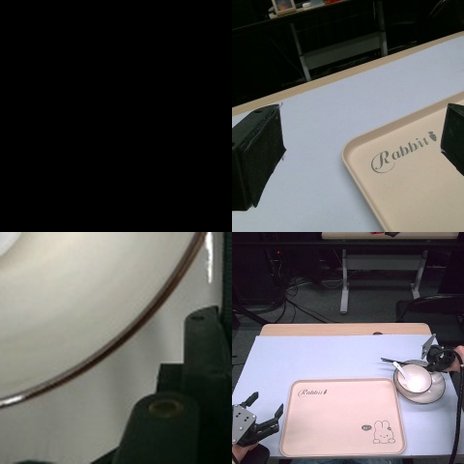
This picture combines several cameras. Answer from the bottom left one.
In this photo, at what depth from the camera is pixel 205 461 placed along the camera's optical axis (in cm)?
8.0

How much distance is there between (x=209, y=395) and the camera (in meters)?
0.078

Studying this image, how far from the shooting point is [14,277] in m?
0.129

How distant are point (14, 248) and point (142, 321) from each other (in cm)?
6.2

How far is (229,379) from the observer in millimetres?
77

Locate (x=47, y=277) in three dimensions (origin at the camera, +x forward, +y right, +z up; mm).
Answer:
(130, -20, 21)

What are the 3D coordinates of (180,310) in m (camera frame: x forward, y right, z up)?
(0.141, 0.022, 0.013)

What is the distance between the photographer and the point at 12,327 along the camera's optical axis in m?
0.131

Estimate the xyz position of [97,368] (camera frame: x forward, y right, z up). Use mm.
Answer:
(147, -6, -7)

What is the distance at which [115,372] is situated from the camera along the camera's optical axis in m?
0.146

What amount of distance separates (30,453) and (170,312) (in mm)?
66

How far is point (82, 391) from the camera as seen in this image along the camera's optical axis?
0.148 meters

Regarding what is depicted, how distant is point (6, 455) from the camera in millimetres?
147

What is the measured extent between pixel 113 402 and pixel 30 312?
1.64 inches

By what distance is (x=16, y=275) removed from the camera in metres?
0.129
